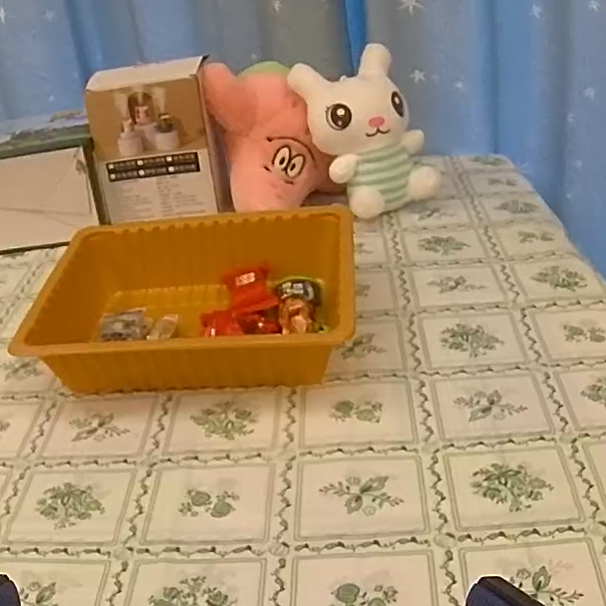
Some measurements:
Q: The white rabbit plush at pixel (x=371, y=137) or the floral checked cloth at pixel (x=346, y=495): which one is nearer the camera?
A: floral checked cloth
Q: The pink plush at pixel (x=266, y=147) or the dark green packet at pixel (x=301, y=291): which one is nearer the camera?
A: dark green packet
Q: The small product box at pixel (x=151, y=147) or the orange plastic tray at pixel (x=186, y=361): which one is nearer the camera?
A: orange plastic tray
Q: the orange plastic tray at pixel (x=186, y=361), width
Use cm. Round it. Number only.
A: 27
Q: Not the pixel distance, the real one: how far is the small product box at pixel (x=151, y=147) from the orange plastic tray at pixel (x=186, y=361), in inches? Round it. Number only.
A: 14
